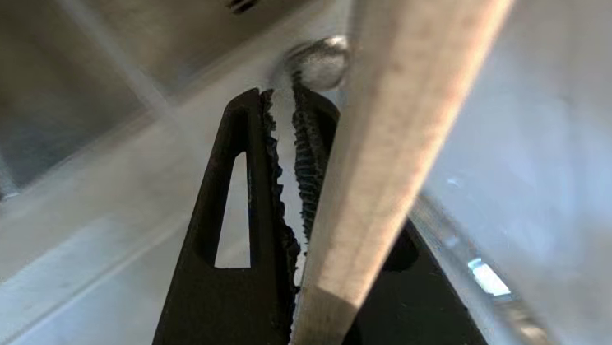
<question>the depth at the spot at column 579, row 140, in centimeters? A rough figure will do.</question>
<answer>Roughly 52 centimeters from the viewpoint.</answer>
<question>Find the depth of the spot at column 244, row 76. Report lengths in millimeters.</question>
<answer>409 millimeters from the camera.</answer>
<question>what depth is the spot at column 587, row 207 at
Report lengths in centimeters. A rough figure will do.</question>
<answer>Approximately 50 centimeters.</answer>
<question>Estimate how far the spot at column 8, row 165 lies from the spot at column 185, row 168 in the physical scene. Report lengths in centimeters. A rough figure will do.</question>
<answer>Around 15 centimeters.</answer>
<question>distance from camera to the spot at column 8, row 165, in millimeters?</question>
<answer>I'd estimate 350 millimeters.</answer>
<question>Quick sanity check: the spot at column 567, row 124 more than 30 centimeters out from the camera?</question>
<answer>Yep.</answer>
